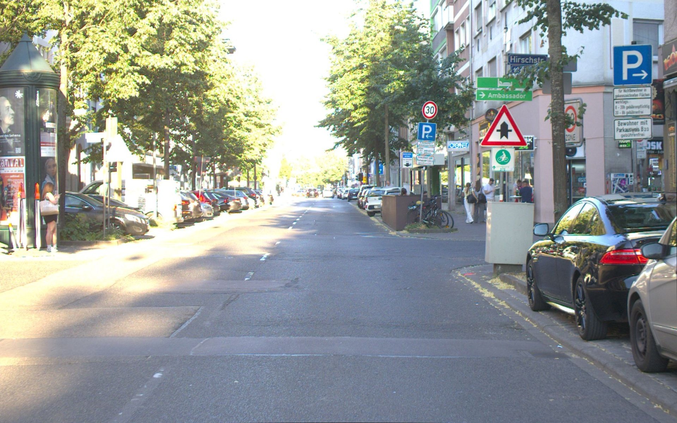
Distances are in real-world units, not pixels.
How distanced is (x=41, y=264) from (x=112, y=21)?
11.4 metres

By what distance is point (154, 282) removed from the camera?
64.6 ft

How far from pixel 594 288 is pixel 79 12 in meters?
25.2

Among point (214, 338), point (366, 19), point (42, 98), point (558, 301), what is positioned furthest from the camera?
point (366, 19)

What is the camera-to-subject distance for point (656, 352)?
9.61 m

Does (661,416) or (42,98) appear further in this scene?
(42,98)

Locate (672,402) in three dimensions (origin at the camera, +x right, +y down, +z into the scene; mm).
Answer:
(2434, 1409, 8756)

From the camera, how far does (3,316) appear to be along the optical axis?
1482cm

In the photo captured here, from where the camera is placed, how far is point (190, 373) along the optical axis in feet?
32.6

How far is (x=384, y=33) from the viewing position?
69.5 m

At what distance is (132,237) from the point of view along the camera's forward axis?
33.6 meters

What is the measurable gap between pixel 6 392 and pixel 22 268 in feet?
47.7

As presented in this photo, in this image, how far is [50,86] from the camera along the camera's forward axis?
30233mm

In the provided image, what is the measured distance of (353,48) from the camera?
67.8m

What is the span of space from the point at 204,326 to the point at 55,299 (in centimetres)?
441

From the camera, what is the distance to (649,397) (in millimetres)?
9236

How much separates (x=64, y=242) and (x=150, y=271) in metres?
7.89

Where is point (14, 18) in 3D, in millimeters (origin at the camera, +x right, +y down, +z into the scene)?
(-9101, -5285, 34135)

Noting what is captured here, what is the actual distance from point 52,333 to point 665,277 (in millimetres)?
6521

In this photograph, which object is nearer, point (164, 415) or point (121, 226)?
point (164, 415)

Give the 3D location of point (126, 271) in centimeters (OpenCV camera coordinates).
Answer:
(-383, 117, 2204)

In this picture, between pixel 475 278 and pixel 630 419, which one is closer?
pixel 630 419

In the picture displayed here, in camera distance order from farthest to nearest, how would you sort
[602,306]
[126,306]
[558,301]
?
[126,306] > [558,301] > [602,306]
